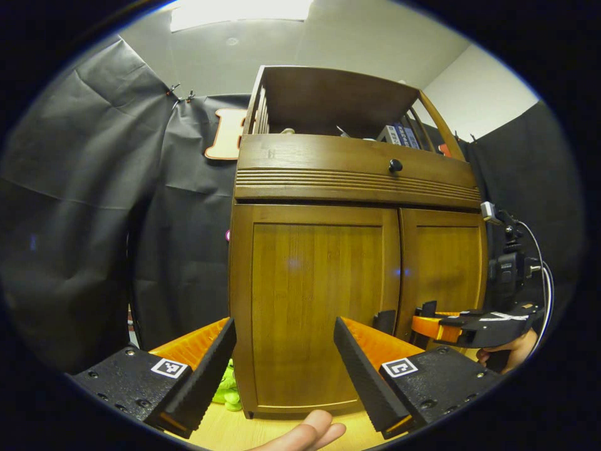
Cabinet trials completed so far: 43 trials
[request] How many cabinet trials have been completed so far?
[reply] So far, 43 trials have been completed.
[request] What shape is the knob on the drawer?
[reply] The drawer knob is round.
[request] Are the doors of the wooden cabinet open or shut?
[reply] The cabinet doors are shut.
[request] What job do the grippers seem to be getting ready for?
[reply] They seem to be getting ready to work with the wooden cabinet, perhaps to open one of its doors.
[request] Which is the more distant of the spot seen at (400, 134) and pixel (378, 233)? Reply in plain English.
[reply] Of the two, the spot seen at (400, 134) and pixel (378, 233), the farther is the spot seen at (400, 134).
